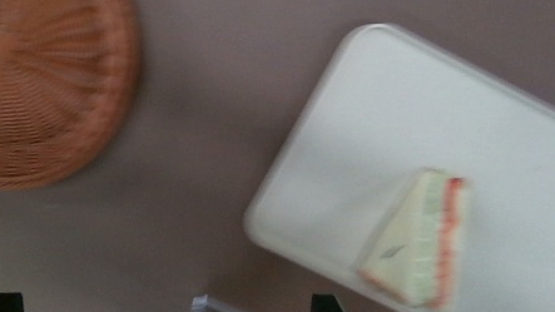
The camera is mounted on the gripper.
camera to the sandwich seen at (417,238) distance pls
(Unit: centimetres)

Roughly 46.9 centimetres.

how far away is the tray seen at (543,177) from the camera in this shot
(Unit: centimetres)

Roughly 49.4 centimetres.

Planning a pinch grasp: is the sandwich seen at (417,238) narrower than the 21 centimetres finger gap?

Yes.

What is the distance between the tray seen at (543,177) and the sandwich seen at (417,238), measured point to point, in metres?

Roughly 0.153 metres.

